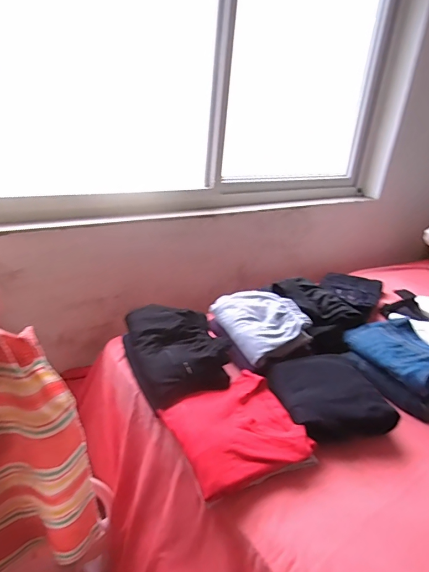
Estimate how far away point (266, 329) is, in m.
0.961
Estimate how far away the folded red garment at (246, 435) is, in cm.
76.0
